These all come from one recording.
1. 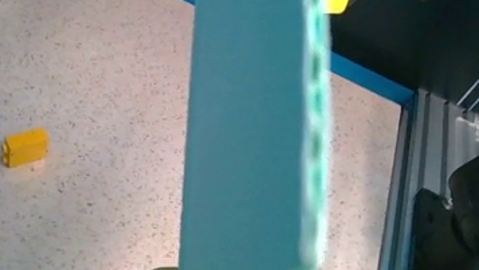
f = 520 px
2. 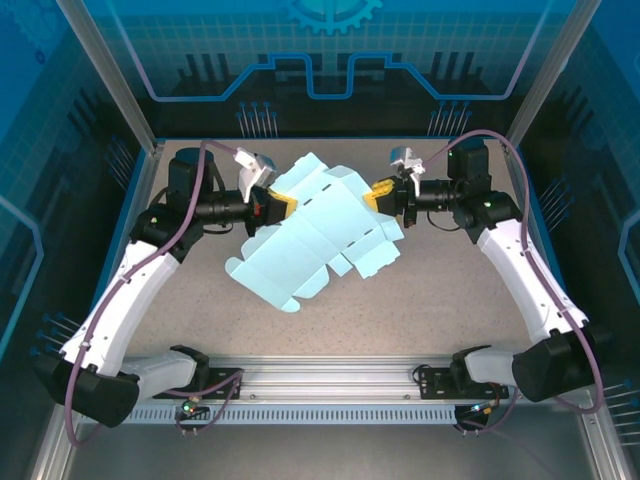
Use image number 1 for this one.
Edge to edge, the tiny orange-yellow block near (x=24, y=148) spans 1.8 in.
